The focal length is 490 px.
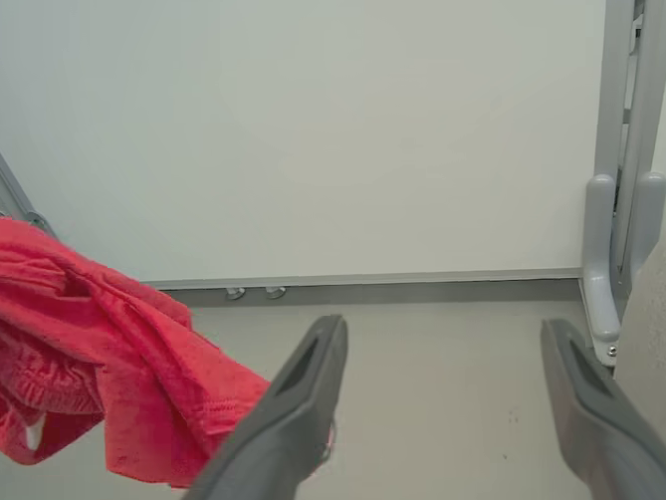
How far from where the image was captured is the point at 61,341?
0.245 meters

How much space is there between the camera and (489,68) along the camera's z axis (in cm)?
61.9

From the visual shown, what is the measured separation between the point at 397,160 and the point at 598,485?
0.678m

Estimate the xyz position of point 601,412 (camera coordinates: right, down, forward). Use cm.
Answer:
(4.4, 2.7, 7.3)

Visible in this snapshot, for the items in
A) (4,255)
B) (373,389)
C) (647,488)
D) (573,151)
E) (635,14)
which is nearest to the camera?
(647,488)

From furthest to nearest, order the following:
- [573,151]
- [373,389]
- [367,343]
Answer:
[367,343] > [373,389] > [573,151]

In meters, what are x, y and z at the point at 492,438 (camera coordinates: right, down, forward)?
(0.204, 0.244, 0.590)

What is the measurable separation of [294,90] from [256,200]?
7.72 inches

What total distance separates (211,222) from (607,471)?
850 mm

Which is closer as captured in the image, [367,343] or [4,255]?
[4,255]

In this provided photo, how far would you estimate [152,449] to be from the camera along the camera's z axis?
27.2 centimetres

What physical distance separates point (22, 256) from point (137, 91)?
601 millimetres

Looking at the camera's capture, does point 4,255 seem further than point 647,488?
Yes

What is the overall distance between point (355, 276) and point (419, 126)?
0.287 metres

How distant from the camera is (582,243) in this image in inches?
27.51

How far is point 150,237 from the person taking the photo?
0.935 m

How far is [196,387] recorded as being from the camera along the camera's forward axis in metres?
0.270

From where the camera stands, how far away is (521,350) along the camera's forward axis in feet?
2.313

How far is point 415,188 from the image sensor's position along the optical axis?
28.93 inches

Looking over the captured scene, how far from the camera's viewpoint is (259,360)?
0.845 meters

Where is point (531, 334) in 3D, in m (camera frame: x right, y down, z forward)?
(0.313, 0.133, 0.728)

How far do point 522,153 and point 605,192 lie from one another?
131 mm

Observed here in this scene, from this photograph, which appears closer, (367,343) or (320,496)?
(320,496)
